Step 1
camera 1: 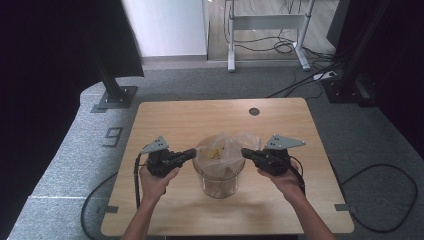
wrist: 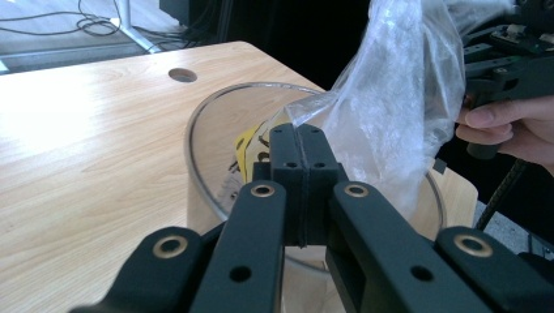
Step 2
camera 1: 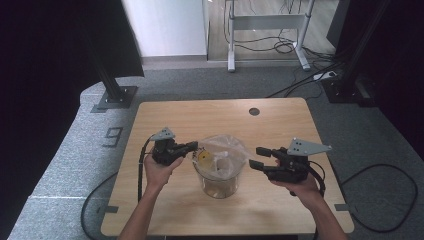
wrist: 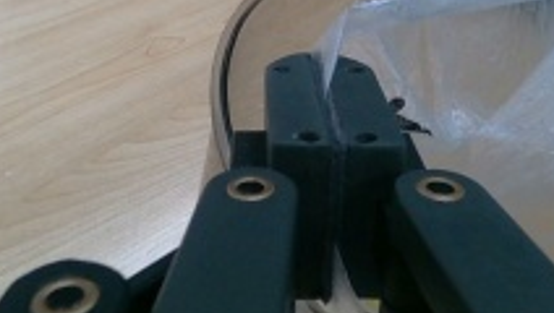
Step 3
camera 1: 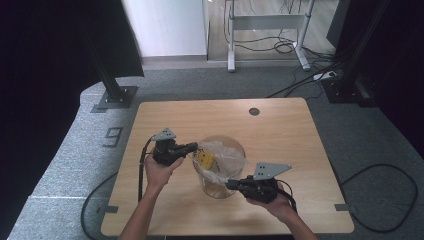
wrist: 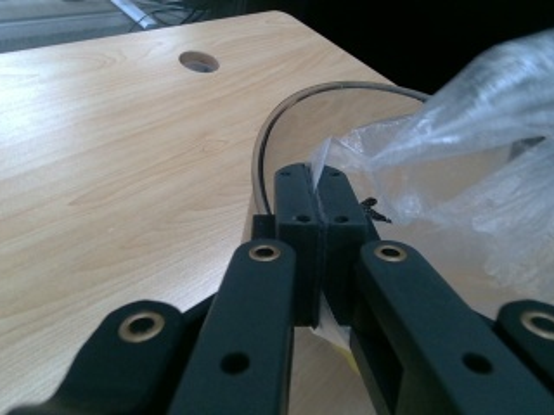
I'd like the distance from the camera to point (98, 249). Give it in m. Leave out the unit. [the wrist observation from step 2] 0.271
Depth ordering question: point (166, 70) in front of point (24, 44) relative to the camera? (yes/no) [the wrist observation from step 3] yes
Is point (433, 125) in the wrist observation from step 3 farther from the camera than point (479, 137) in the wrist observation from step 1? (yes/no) no
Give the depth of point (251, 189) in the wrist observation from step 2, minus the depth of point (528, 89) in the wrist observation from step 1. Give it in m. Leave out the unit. -0.119
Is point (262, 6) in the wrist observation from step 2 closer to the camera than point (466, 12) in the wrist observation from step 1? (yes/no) yes
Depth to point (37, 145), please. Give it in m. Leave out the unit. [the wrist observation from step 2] 0.298
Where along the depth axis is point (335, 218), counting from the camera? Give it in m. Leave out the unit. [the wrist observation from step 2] 0.090
